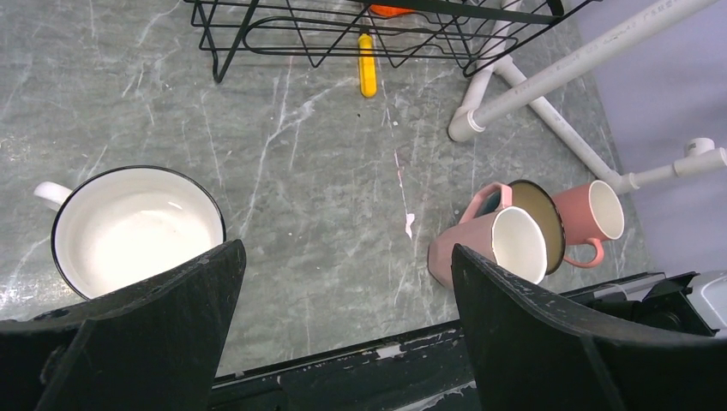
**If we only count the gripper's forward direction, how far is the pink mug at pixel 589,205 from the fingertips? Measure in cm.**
22.4 centimeters or so.

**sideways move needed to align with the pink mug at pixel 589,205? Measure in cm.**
Something like 29.7 centimeters right.

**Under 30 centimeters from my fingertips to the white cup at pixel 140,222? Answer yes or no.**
Yes.

